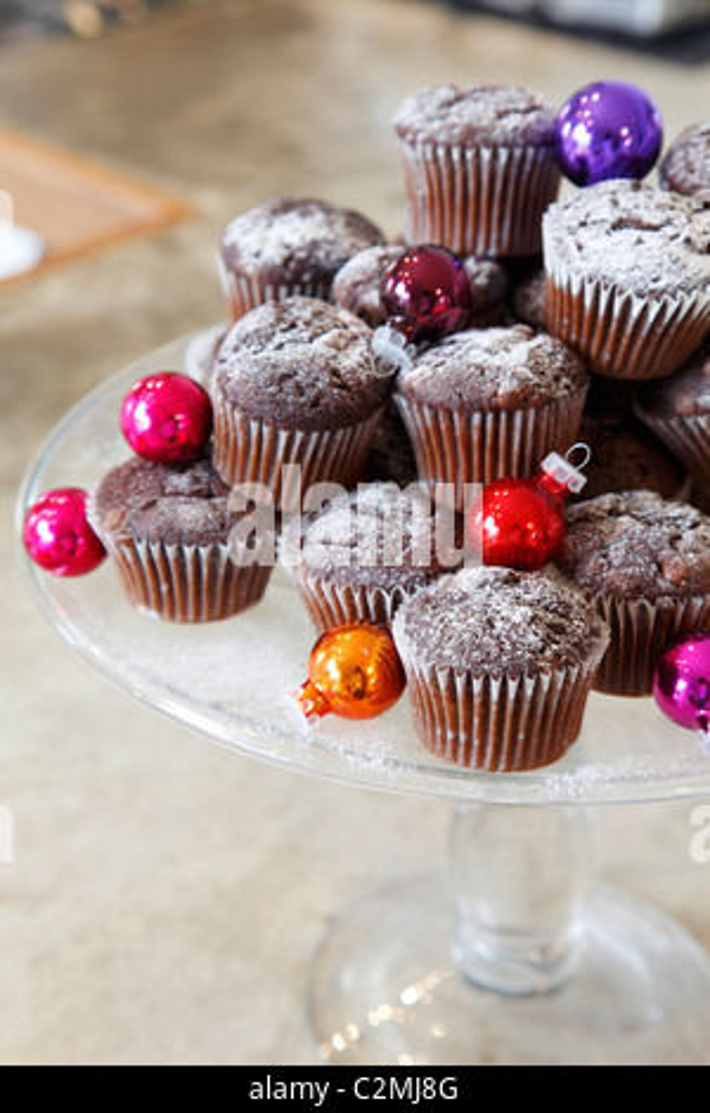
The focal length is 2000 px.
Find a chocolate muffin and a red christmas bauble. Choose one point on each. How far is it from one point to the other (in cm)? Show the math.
Chocolate muffin: at (500, 666), depth ≈ 64.2 cm
Red christmas bauble: at (524, 517), depth ≈ 65.4 cm
Offset in the image plane ≈ 4.9 cm
Depth offset = 65.4 − 64.2 = 1.2 cm
Total distance = √(offset in the image plane² + depth offset²) = √(4.9² + 1.2²) = 5.0 cm
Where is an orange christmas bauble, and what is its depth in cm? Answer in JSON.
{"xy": [353, 673], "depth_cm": 64.5}
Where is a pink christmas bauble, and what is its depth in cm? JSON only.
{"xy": [427, 294], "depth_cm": 67.3}
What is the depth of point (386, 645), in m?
0.663
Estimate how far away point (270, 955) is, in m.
0.932
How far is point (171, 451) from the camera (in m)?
0.717
